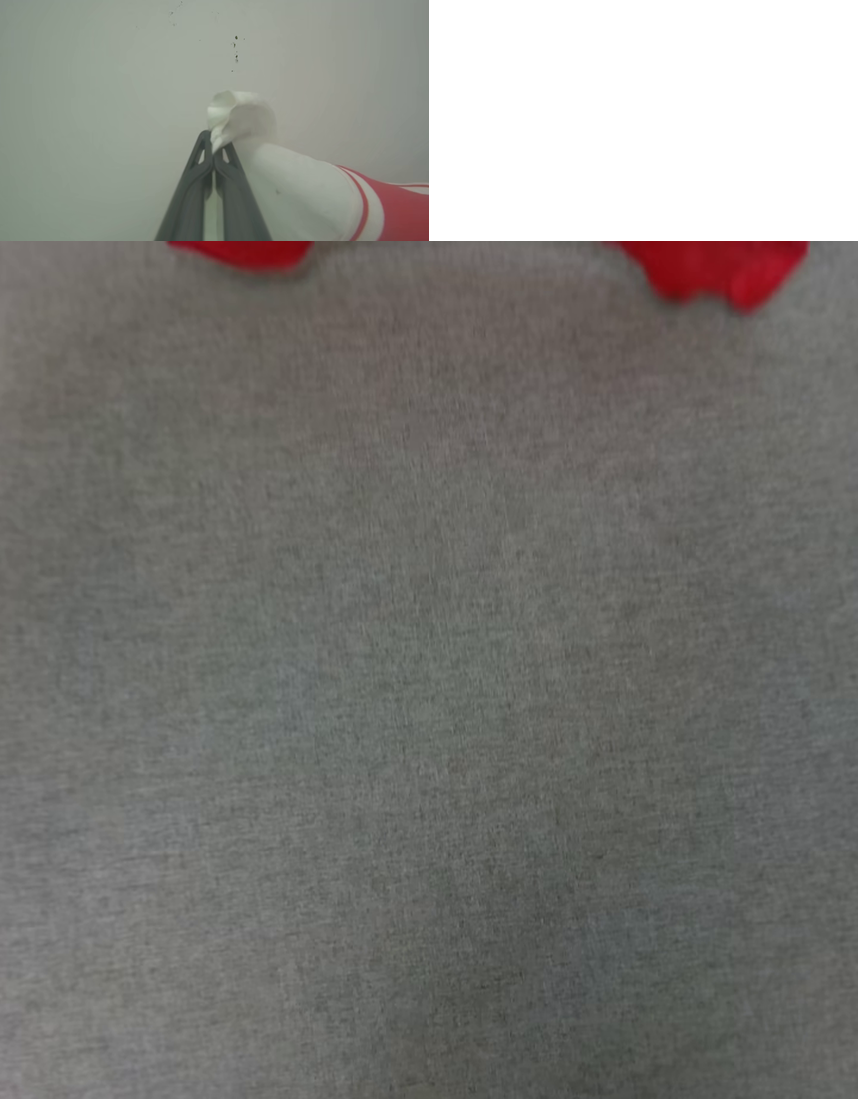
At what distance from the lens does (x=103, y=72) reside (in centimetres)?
36.4

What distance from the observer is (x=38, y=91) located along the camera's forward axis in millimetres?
350

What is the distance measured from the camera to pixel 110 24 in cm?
35.1

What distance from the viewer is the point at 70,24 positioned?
33.7 cm

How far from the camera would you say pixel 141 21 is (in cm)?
36.3

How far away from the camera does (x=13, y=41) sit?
32.9 centimetres

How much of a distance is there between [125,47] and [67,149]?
0.689 feet

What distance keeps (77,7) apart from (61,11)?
0.079 ft

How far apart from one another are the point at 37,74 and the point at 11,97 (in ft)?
0.195

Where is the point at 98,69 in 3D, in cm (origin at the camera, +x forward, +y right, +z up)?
(36.1, -19.9, 8.8)

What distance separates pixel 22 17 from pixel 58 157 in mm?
235

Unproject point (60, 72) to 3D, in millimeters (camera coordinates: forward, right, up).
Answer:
(350, -256, 80)

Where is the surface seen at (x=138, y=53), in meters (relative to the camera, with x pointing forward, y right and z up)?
(0.371, -0.133, 0.118)

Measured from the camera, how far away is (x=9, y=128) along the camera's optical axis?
350 mm

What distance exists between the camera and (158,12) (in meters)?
0.366

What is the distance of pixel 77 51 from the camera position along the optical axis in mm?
348
